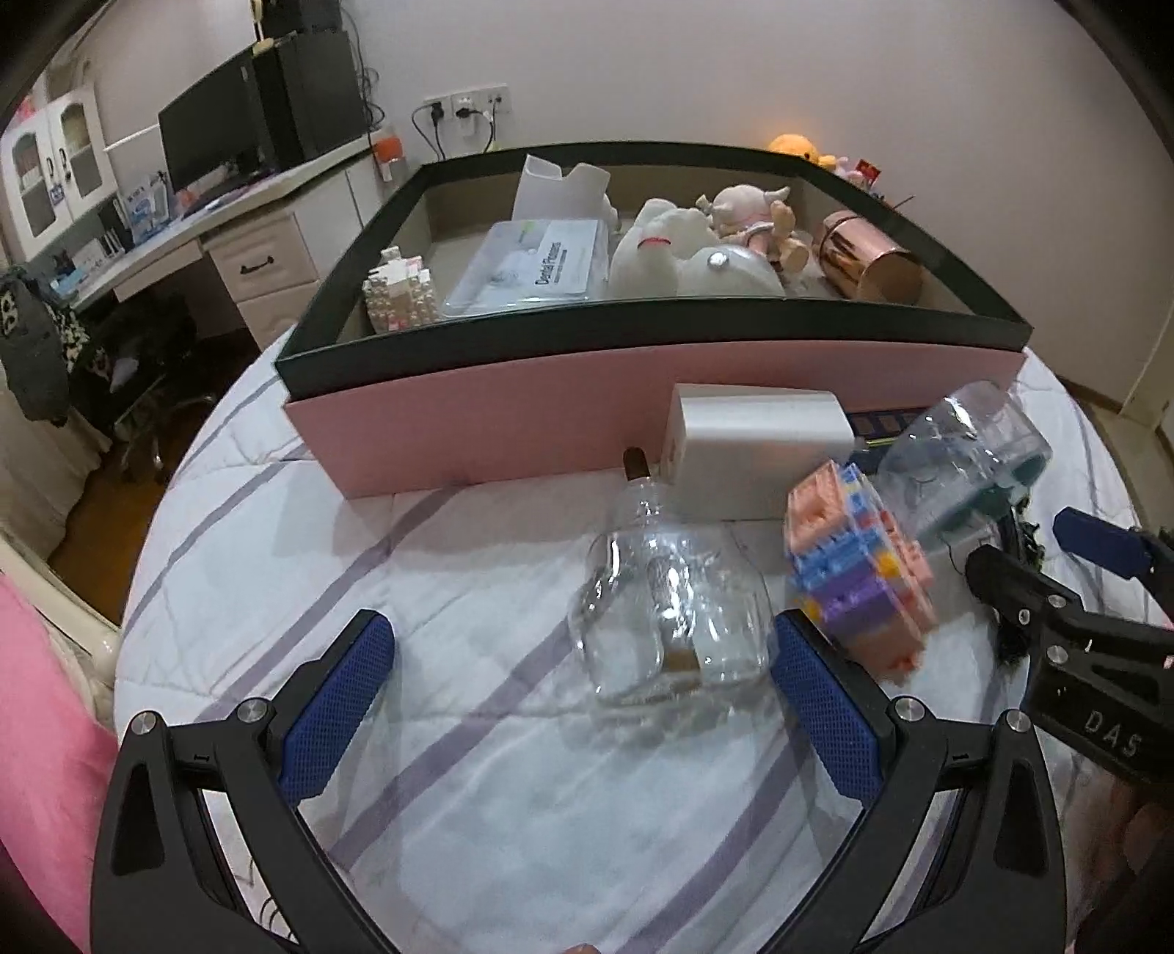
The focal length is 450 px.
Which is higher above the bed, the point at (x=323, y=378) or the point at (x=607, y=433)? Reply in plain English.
It's the point at (x=323, y=378).
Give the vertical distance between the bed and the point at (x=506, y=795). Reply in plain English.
Its height is 0 millimetres.
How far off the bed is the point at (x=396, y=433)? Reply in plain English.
It's 25 millimetres up.
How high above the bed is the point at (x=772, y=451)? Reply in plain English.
It's 28 millimetres up.
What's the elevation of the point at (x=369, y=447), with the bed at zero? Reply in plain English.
Its height is 21 millimetres.
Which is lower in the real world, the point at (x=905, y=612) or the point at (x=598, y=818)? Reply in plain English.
The point at (x=598, y=818) is lower.
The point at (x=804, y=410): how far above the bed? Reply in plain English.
It's 33 millimetres up.
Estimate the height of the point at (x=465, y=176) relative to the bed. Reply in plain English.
It's 42 millimetres up.
